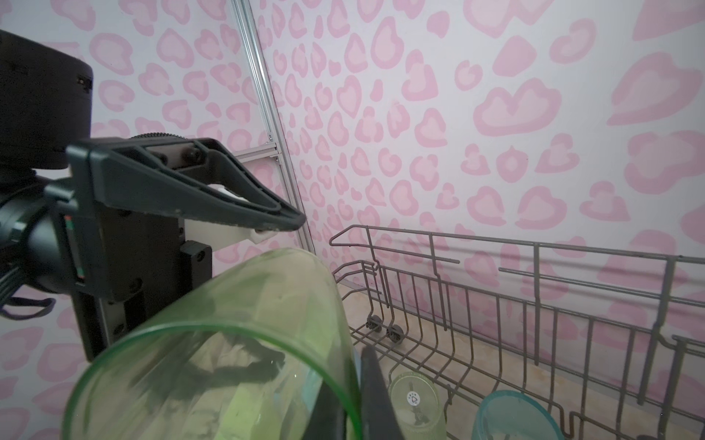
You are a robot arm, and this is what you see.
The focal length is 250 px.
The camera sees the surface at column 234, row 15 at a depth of 639 millimetres.
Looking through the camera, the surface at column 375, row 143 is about 522 millimetres away.
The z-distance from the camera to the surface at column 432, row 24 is 376 millimetres.
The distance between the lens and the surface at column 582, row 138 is 301 millimetres.
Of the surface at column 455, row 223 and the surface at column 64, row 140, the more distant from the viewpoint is the surface at column 455, row 223.
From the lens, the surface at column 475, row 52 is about 351 millimetres away.
